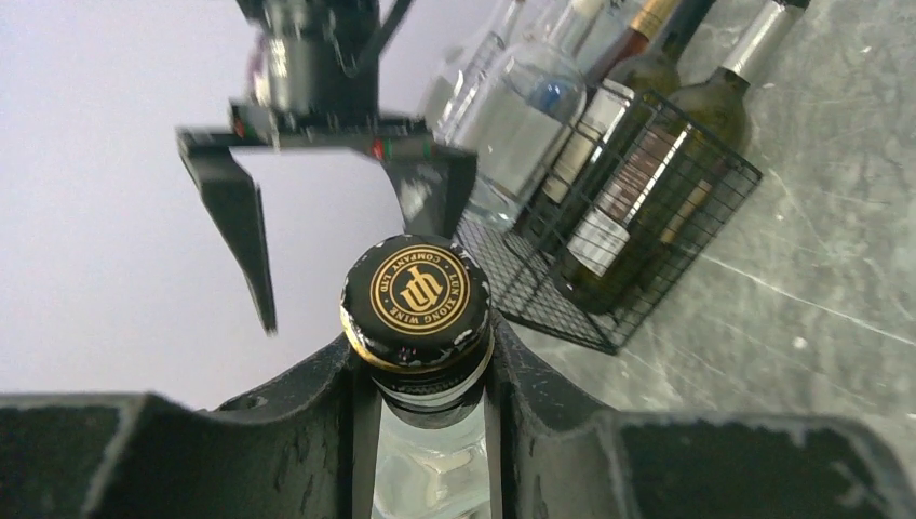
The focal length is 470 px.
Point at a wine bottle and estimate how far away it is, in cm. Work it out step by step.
Pixel: (669, 173)
Opposite edges: (654, 124), (720, 174)
Apparent size = √((720 − 654)² + (174 − 124)²) = 83 px
True size ≈ 6.5 cm
Depth = focal length × true size ÷ apparent size = 470 × 6.5 ÷ 83 = 36.8 cm
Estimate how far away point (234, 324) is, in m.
0.596
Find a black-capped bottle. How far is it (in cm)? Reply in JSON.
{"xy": [415, 300], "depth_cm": 9.2}
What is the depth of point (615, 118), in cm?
43.4
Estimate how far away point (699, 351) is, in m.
0.370
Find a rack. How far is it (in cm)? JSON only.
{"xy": [657, 148], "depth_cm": 37.2}
